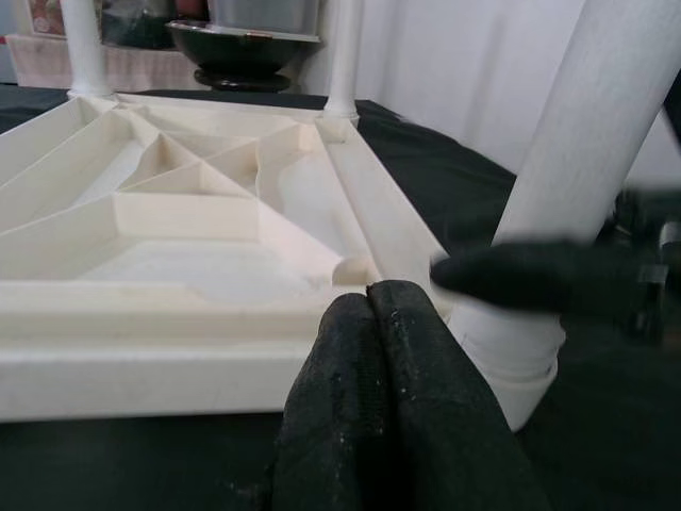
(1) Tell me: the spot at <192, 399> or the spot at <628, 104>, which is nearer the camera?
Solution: The spot at <628, 104>.
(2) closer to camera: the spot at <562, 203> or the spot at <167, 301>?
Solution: The spot at <562, 203>.
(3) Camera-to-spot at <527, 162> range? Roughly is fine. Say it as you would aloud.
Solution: Sixteen centimetres.
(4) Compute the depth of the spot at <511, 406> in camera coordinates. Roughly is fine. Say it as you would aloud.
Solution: Twenty centimetres.
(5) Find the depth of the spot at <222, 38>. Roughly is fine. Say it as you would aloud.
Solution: Eighty centimetres.
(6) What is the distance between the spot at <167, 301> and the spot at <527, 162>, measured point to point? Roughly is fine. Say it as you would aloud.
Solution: Fifteen centimetres.
